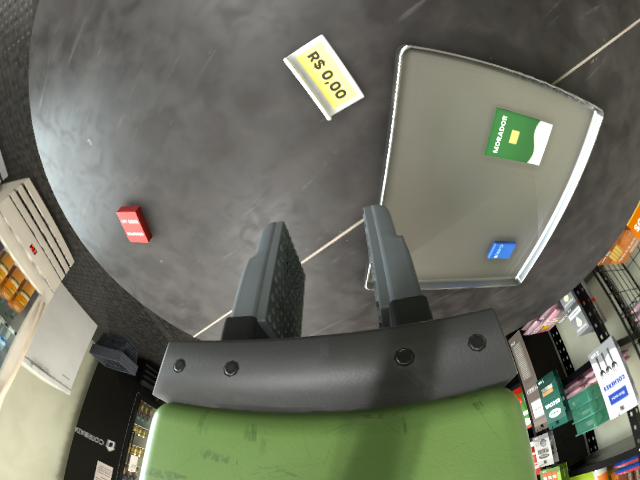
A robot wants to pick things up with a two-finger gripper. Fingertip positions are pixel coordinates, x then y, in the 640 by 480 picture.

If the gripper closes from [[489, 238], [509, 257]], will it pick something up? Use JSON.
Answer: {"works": true}

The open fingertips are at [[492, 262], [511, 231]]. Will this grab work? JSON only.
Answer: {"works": true}

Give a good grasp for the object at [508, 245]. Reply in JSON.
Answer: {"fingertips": [[487, 236], [513, 257]]}

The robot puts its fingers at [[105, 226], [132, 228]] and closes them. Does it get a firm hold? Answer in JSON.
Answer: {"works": false, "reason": "finger_hits_object"}

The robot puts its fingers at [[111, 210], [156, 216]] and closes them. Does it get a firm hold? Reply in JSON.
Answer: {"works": true}

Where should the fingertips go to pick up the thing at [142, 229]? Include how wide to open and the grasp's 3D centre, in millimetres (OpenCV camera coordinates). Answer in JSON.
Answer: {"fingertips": [[124, 197], [148, 245]], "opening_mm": 85, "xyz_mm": [-255, -24, 327]}

